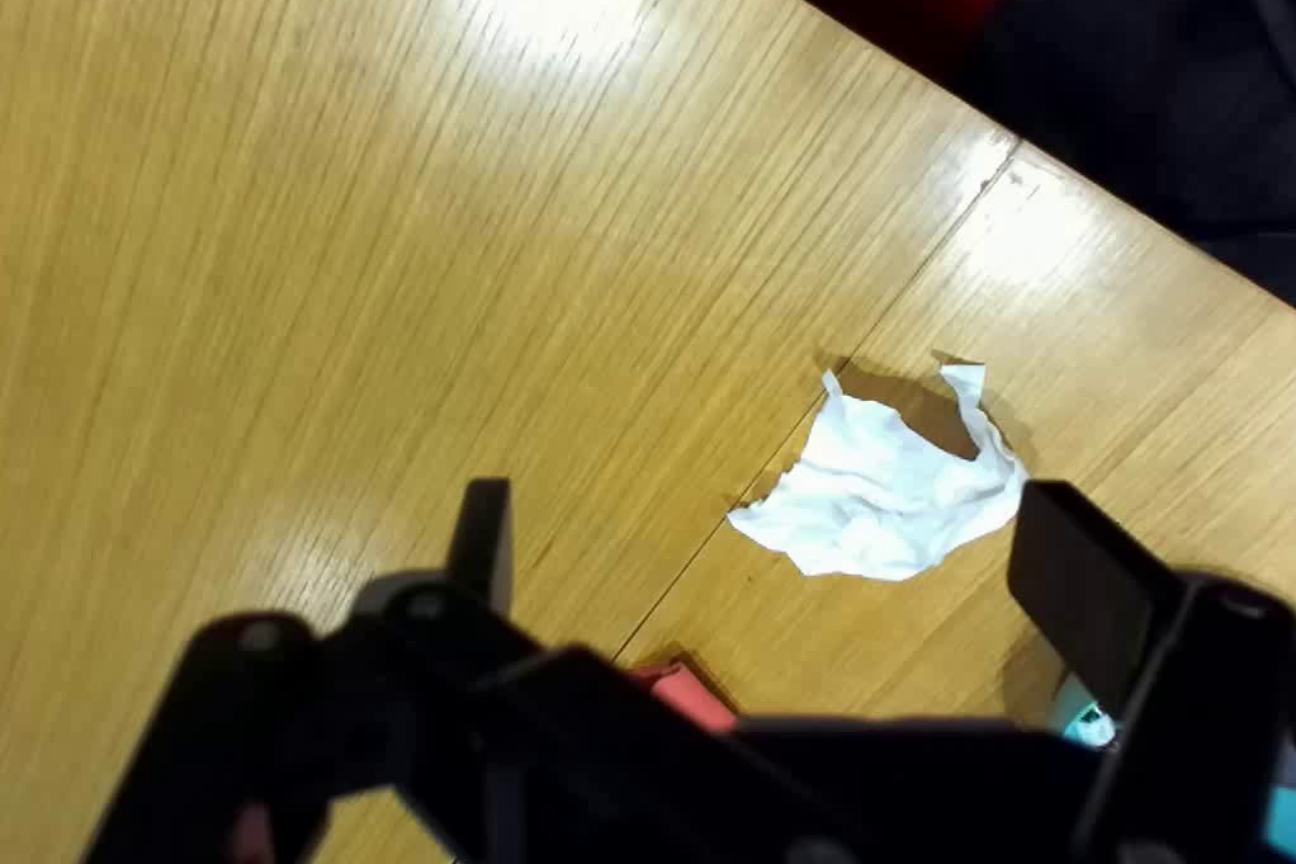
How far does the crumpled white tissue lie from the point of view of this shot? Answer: 538 millimeters.
